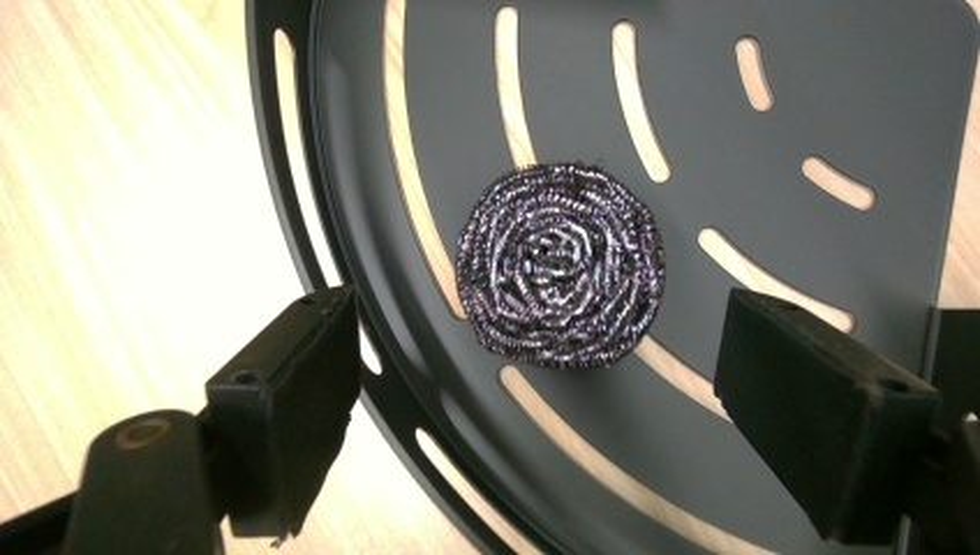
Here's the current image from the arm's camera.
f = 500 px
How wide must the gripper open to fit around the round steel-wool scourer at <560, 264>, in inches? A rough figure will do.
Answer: 2 in.
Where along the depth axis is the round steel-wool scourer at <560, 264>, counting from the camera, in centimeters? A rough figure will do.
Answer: 13 cm.
